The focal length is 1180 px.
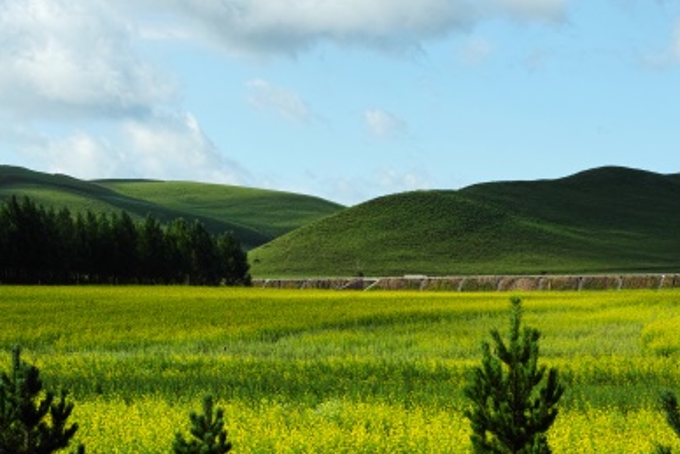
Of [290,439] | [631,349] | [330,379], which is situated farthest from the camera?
[631,349]

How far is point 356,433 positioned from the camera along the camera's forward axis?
22.1 meters

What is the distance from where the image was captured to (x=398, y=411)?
25539 millimetres

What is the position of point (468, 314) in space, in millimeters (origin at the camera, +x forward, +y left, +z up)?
(65351, -6984, -4793)

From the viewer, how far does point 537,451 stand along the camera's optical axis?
10848 mm

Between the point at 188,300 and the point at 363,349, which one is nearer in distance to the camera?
the point at 363,349

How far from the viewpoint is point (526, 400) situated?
35.7 ft

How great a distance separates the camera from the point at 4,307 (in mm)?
62519

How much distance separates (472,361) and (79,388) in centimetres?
1271

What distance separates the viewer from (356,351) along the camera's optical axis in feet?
144

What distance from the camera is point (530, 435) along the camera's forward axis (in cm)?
1093

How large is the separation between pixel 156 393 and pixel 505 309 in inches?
1483

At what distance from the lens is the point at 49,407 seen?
37.7 feet

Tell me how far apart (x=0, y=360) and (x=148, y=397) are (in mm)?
10727

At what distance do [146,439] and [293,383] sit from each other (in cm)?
1127

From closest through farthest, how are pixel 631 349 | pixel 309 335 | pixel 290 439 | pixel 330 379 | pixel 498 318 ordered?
pixel 290 439
pixel 330 379
pixel 631 349
pixel 309 335
pixel 498 318

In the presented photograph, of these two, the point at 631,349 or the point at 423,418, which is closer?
the point at 423,418

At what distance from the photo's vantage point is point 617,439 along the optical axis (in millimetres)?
22231

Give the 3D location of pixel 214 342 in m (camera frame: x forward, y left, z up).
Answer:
(49.03, 5.22, -4.81)

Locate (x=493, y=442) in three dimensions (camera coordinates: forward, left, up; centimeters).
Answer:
(1114, -141, -200)

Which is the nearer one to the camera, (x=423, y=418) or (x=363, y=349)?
(x=423, y=418)

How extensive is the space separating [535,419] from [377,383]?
2192 cm

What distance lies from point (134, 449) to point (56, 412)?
31.7ft
